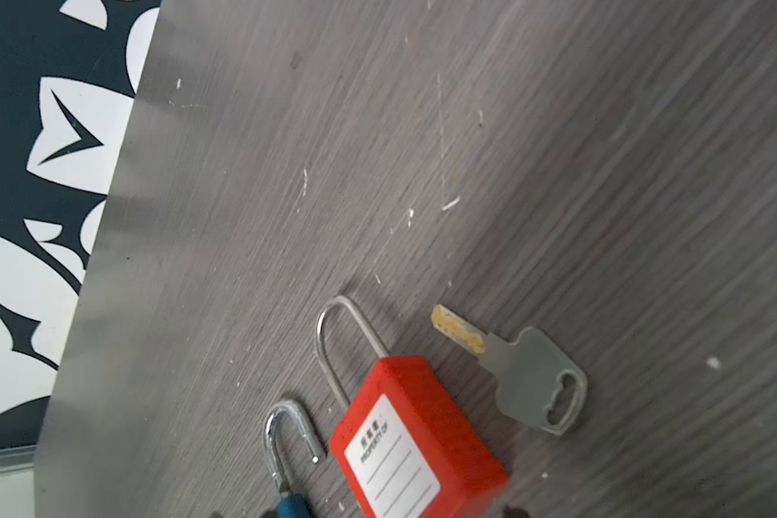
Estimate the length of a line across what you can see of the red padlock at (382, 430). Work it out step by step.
Real span ≈ 4.1 cm
Opposite edges: (338, 462), (443, 388)
Span in pixels = sqrt((443 - 338)^2 + (462 - 388)^2) = 128 px
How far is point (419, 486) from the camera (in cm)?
12.0
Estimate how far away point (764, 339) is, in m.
0.087
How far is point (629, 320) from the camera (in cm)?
10.4
